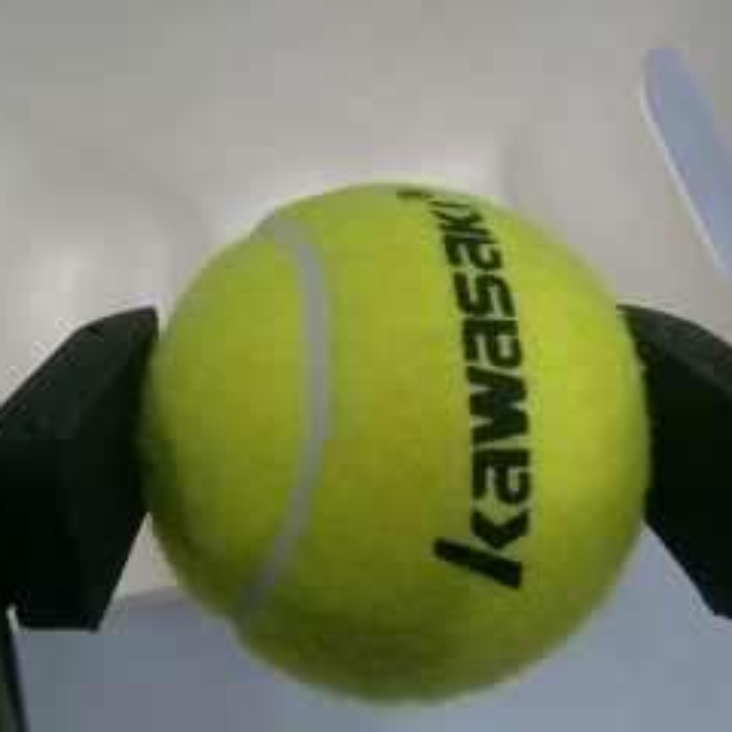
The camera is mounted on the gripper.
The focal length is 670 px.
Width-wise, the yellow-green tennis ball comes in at 0.064m.
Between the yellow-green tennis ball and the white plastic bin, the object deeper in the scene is the white plastic bin.
